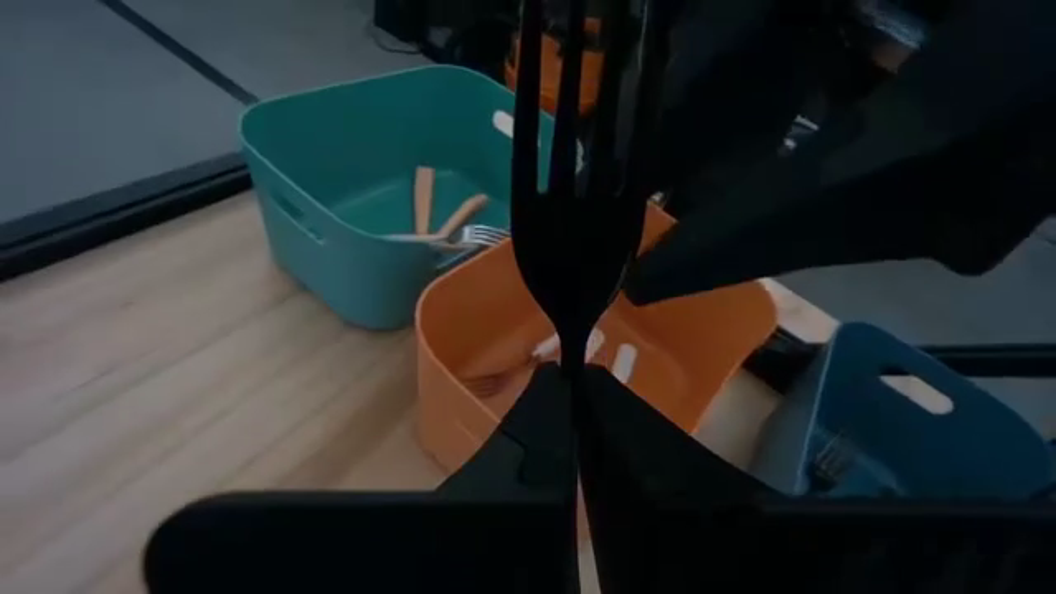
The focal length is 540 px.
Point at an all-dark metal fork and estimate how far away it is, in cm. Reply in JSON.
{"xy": [578, 220], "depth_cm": 9.5}
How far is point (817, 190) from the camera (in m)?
0.096
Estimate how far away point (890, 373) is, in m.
0.474
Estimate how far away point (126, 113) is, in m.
1.776
